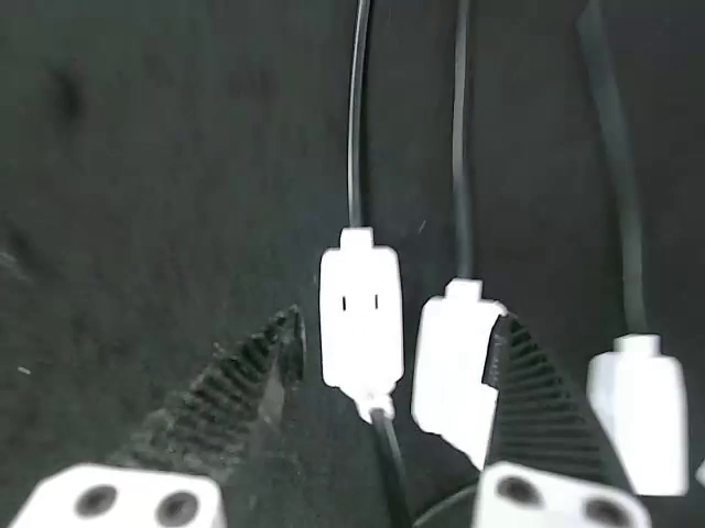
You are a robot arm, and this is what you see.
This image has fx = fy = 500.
The outer block at [644, 414] is at a depth of 0.178 metres.
The z-distance from the camera to the smooth block at [449, 347] is 0.189 metres.
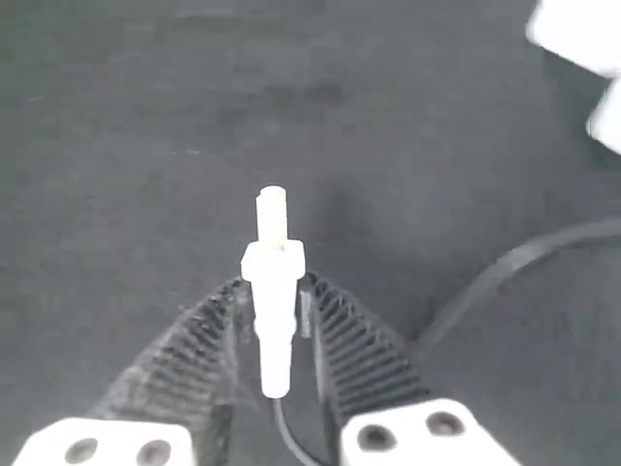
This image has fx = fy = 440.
Pixel [553, 64] is at a depth of 0.148 metres.
The z-distance from the camera to pixel [372, 237] is 0.149 metres.
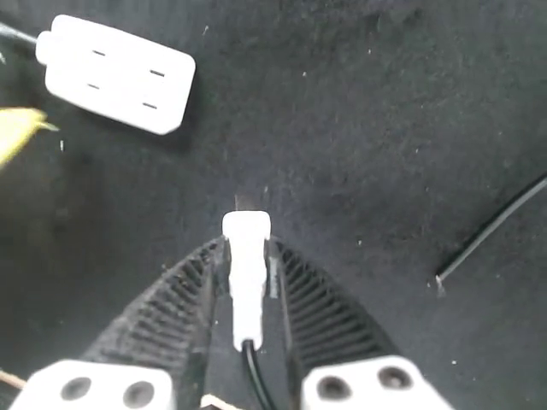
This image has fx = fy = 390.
The white plug at [246, 266] is at a depth of 0.125 metres.
The z-distance from the camera to pixel [366, 17] is 0.148 metres.
